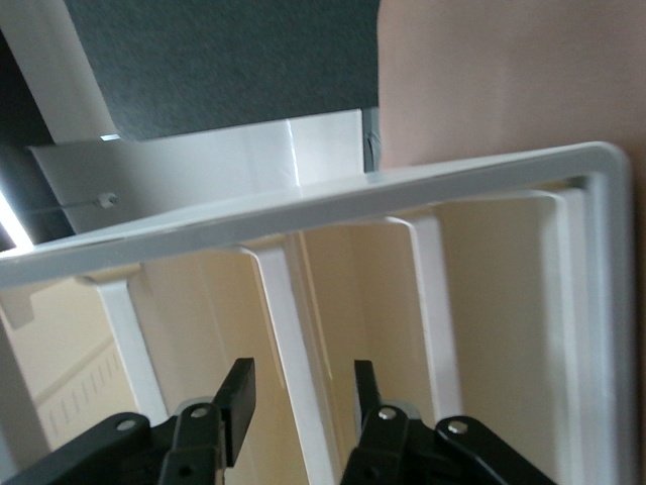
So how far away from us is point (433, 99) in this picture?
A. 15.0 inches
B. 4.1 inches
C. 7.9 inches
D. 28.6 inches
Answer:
A.
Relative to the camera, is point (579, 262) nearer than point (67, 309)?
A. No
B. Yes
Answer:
B.
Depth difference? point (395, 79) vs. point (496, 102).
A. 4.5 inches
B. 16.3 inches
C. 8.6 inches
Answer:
C.
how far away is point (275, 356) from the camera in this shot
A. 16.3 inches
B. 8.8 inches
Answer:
B.
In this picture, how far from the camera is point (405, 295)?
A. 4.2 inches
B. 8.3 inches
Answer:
B.
